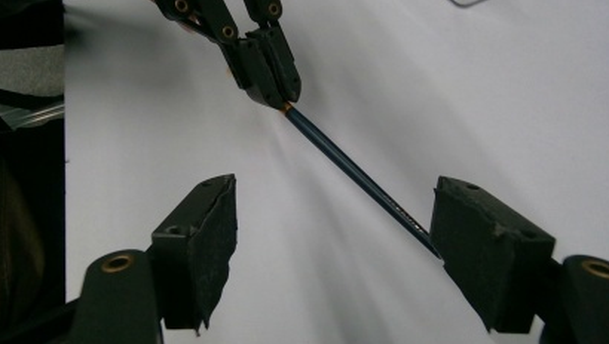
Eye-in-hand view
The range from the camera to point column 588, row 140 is 19 cm.
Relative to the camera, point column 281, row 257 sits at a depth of 17 cm.
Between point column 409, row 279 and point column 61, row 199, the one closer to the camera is point column 409, row 279.
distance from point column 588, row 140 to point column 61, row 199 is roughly 44 cm
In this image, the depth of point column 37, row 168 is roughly 34 cm.
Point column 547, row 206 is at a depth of 17 cm.
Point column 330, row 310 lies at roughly 16 cm from the camera.
